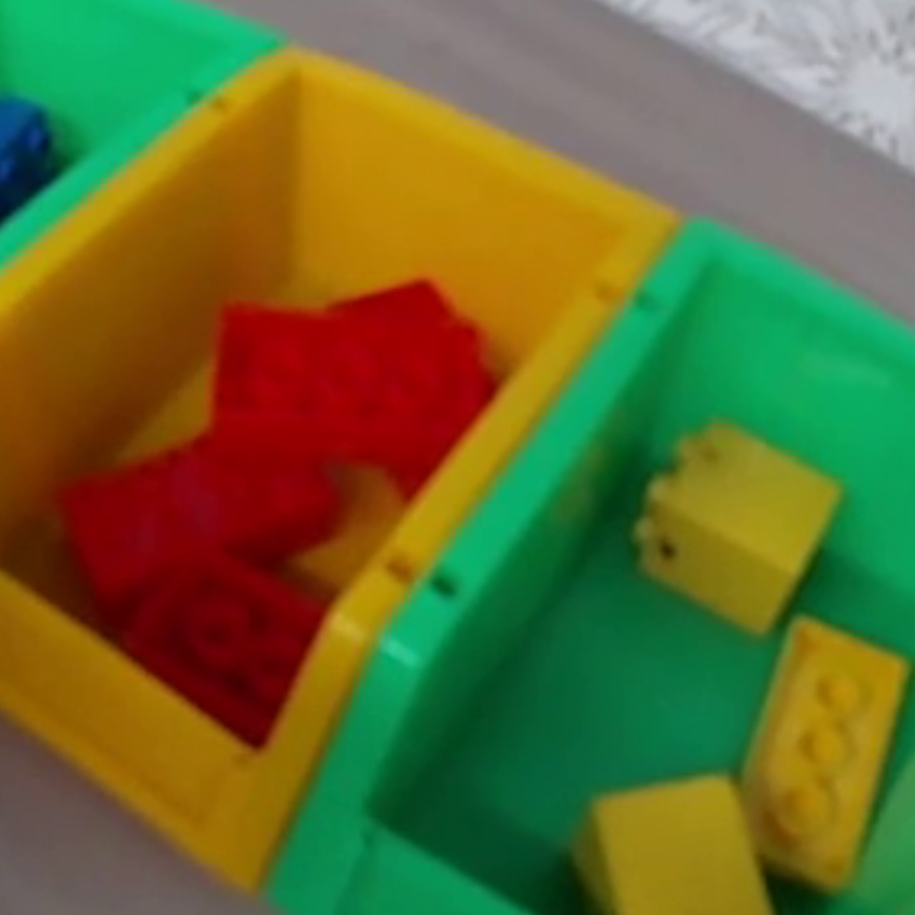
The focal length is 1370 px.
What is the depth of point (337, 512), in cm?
35.5
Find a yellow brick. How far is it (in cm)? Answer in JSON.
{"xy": [809, 777], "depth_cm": 31.2}
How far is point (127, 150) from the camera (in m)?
0.320
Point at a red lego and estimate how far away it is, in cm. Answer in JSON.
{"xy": [224, 628], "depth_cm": 31.0}
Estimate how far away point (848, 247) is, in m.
0.444
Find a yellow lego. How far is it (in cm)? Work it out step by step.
Pixel: (735, 518)
Opposite edges: (653, 480), (805, 564)
Size in the image = √((805 − 653)² + (564 − 480)²) = 174 px
Physical size ≈ 4.3 cm
Distance = focal length × physical size / size in the image = 1370 × 4.3 / 174 = 33.9 cm
